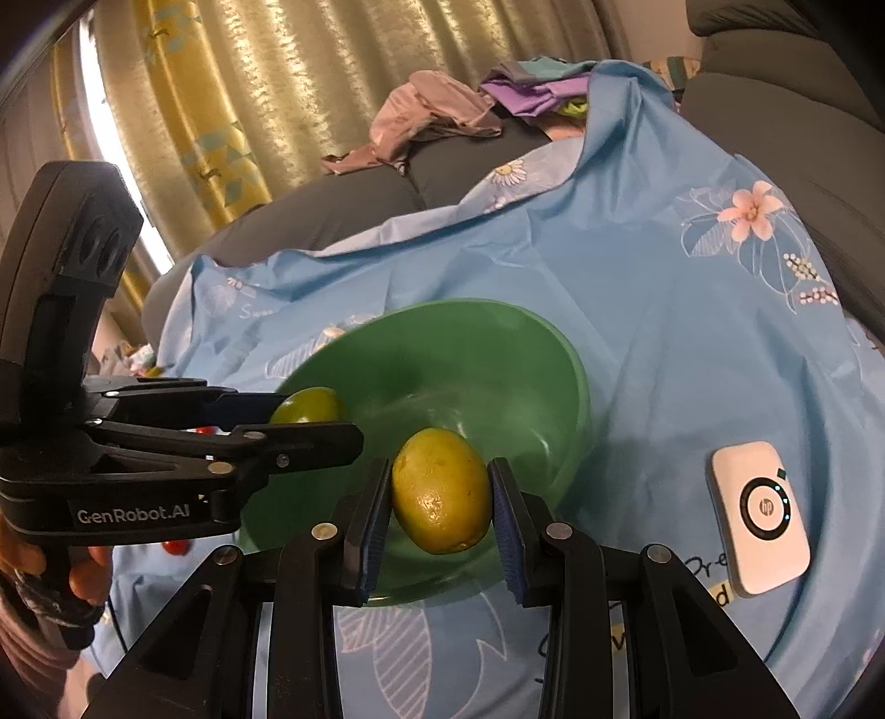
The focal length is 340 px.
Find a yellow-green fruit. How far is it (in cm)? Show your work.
Location: (441, 485)
Opposite edges: (392, 491), (490, 491)
Apparent size = 490 - 392 = 98 px
Real size ~ 3.0 cm
Distance = focal length * real size / apparent size = 340 * 3.0 / 98 = 10.4 cm
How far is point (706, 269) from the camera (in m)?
0.309
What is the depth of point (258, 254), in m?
0.571
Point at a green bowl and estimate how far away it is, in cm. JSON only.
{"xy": [484, 370], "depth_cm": 24.6}
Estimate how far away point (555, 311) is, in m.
0.326
